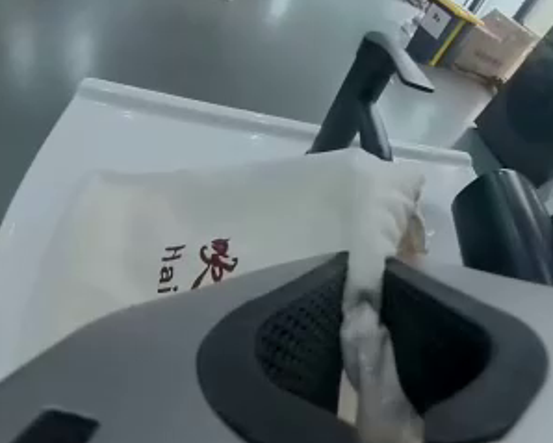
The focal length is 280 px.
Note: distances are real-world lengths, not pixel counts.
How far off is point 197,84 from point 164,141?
856 millimetres

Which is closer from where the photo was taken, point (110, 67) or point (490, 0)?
point (110, 67)

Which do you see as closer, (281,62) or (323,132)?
(323,132)

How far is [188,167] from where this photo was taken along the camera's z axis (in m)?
0.30

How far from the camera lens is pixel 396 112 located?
51.44 inches

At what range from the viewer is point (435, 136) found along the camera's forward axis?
1297 millimetres

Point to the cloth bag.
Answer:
(236, 221)

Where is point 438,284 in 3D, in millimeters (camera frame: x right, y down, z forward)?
(50, 24, 84)

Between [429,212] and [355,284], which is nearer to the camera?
[355,284]

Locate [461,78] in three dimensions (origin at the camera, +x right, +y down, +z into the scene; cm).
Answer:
(156.5, -115.6, 181.8)

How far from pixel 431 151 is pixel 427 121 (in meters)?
1.19

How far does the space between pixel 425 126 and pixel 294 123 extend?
4.247 feet

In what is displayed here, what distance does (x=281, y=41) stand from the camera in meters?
1.33

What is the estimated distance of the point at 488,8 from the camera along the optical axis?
6.354 ft

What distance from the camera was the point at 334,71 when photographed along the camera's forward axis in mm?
1333

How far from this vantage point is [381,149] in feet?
0.67

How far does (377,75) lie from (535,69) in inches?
63.93

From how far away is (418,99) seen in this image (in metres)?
1.44
